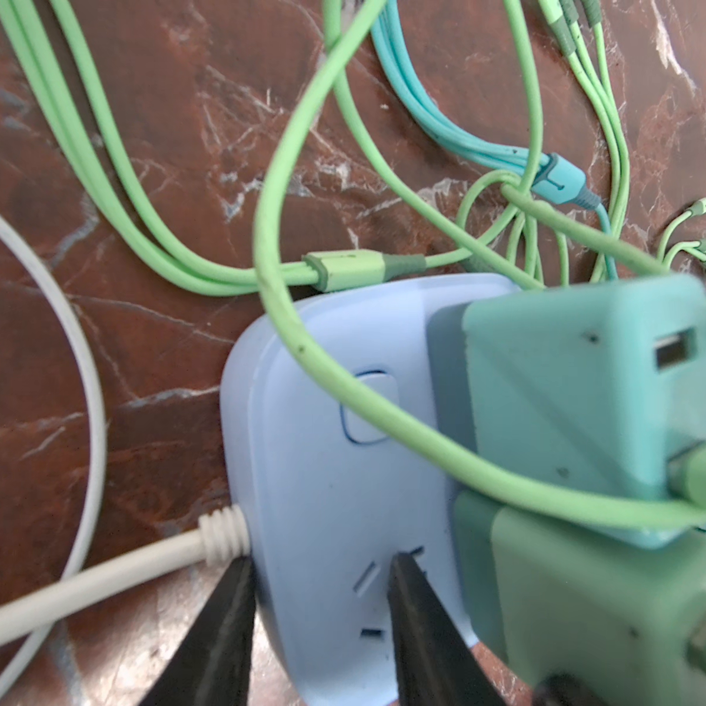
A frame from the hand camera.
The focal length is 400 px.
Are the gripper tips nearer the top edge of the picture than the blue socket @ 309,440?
No.
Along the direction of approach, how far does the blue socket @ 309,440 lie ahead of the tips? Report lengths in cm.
About 0.7 cm along the axis.
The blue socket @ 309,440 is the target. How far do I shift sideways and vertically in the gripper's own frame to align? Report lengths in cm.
You'd move 0.2 cm to the left and 3.4 cm up.
